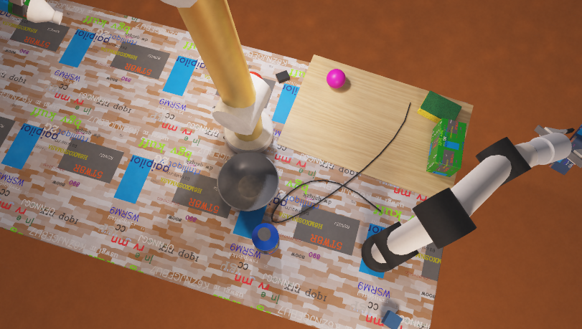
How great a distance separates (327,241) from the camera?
1045 mm

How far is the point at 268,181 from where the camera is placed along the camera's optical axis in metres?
1.087

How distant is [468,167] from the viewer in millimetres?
2056

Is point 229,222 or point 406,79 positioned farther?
point 406,79

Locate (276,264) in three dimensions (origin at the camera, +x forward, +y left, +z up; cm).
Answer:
(102.5, 3.7, -25.9)

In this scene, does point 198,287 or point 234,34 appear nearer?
point 234,34

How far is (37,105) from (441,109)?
1177mm

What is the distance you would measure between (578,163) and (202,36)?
82.9cm

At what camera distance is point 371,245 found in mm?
1007

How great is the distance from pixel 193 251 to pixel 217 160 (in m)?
0.259

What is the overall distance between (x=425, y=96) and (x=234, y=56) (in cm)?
66.5

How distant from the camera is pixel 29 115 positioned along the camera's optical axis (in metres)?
1.163

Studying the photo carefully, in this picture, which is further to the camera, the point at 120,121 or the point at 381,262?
the point at 120,121

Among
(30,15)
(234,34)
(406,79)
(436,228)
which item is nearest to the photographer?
(436,228)

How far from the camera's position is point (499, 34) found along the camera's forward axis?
232.7 centimetres

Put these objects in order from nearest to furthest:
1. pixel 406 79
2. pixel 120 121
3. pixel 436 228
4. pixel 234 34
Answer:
pixel 436 228, pixel 234 34, pixel 120 121, pixel 406 79

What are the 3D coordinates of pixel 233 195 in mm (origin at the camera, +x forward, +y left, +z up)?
(1075, 155, -83)

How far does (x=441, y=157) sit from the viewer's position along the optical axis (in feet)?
3.410

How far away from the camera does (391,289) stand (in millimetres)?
1006

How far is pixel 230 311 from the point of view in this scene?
1.824 metres

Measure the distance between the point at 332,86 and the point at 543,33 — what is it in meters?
1.875

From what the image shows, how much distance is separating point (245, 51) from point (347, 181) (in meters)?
0.520

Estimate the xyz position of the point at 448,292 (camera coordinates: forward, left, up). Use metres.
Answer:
(1.853, -0.733, -0.599)
